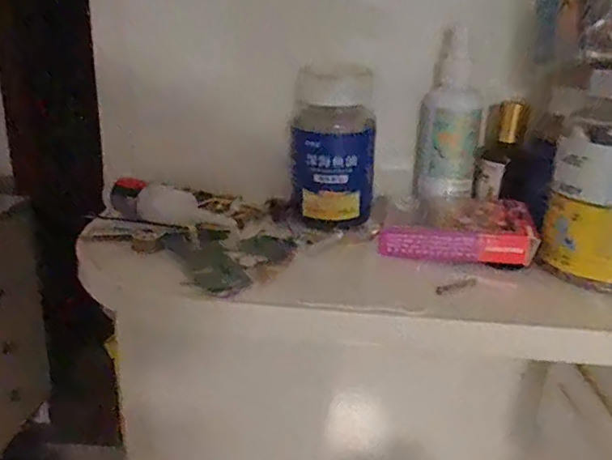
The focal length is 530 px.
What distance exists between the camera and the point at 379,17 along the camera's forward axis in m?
0.657

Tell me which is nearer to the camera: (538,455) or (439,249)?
(439,249)

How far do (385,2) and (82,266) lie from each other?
1.567 ft

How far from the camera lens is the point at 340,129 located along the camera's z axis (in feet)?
1.177

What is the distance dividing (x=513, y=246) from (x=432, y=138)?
100 mm

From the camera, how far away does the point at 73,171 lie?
355 mm

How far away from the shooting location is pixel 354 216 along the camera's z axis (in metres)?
0.381

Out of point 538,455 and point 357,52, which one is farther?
point 357,52

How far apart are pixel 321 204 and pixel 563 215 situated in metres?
0.154

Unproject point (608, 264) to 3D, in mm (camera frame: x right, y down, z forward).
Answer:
(173, 20, 306)

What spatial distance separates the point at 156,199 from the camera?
379 millimetres

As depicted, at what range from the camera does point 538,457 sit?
574 mm

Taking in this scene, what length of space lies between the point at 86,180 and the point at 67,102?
13.7 centimetres

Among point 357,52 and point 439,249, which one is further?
point 357,52

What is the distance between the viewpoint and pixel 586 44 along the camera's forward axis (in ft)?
0.981

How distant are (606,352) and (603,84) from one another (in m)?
0.148

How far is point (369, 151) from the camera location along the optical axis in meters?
0.370

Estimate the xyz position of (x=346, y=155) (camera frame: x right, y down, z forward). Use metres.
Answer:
(0.028, -0.051, 0.360)

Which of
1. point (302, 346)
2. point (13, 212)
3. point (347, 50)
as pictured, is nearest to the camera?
point (13, 212)

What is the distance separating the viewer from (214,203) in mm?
421

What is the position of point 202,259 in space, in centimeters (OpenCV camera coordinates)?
(-6.2, 1.8, 32.0)

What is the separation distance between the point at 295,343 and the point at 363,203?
224 millimetres

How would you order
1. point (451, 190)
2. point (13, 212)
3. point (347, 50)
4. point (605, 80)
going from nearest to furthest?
1. point (605, 80)
2. point (13, 212)
3. point (451, 190)
4. point (347, 50)
